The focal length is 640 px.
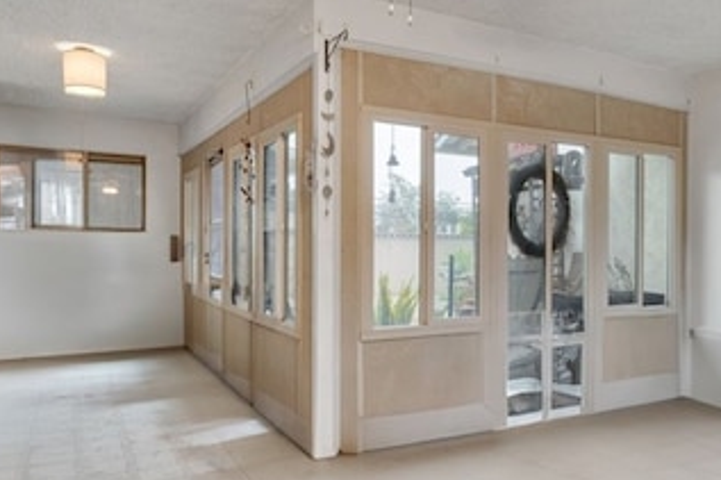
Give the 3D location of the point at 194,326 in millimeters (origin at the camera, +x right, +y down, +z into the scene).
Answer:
(-1849, 1046, 7891)

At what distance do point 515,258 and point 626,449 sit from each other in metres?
1.55

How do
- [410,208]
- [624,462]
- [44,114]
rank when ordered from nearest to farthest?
1. [624,462]
2. [410,208]
3. [44,114]

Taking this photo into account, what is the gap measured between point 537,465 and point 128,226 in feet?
20.1

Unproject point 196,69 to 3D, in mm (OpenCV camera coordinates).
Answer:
(-1304, -1408, 5939)

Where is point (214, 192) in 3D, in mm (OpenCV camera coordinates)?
(-1403, -451, 7011)

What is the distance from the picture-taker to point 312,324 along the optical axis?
3.99 metres

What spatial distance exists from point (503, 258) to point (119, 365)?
473 cm

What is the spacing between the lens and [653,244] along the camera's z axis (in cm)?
502

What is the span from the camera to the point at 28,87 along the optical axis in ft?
22.9

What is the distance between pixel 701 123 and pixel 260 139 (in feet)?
11.7

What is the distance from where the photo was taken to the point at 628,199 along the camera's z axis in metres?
4.95

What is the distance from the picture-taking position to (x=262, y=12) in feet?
14.5

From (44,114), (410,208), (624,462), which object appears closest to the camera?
(624,462)

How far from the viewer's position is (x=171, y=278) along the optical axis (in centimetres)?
840

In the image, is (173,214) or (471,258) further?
(173,214)

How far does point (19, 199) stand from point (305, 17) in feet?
16.7

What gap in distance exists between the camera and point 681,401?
489 cm

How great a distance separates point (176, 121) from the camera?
8.38 meters

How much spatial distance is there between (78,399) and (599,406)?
428 cm

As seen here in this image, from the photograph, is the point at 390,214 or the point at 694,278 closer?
the point at 390,214

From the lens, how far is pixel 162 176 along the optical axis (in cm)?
839

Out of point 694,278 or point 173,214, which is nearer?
point 694,278
